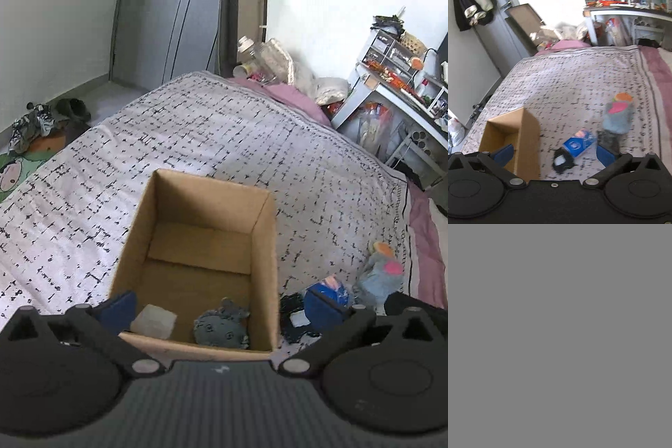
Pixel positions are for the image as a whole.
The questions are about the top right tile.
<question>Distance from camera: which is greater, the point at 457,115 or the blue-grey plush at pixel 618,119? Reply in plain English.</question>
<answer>the point at 457,115</answer>
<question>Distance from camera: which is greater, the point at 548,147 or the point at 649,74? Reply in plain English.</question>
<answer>the point at 649,74</answer>
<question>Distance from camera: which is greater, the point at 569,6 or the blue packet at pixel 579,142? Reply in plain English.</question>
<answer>the point at 569,6</answer>
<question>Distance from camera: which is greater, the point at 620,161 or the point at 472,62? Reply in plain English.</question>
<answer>the point at 472,62</answer>
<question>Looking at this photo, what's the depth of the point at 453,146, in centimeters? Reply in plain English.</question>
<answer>Close to 113.7 centimetres.</answer>
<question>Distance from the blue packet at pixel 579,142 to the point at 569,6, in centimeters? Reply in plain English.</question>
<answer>~111.2 centimetres</answer>
